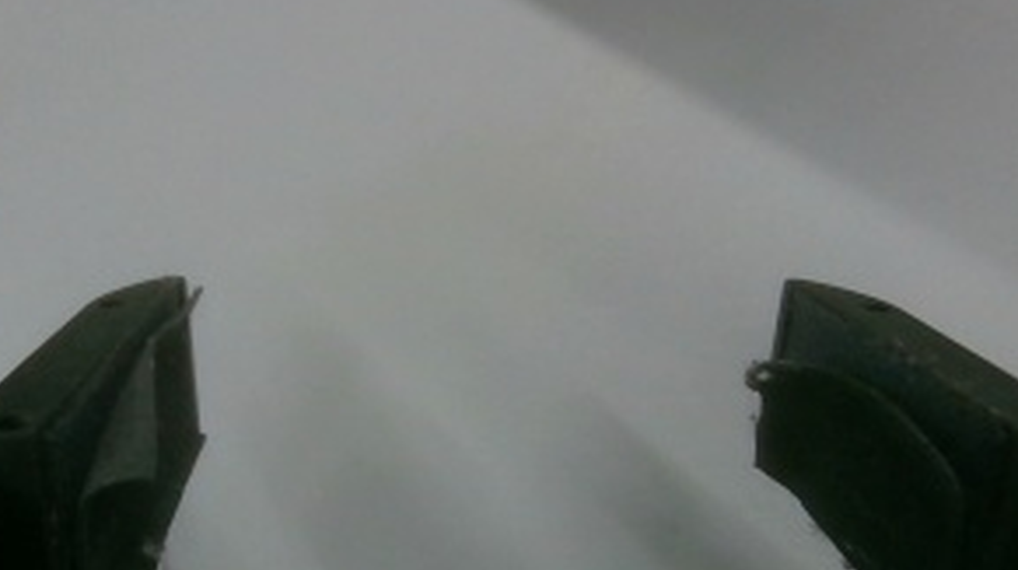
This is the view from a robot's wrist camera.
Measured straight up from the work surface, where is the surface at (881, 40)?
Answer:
0 cm.
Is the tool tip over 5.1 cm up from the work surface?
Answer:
No.
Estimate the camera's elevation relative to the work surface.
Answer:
12 cm.
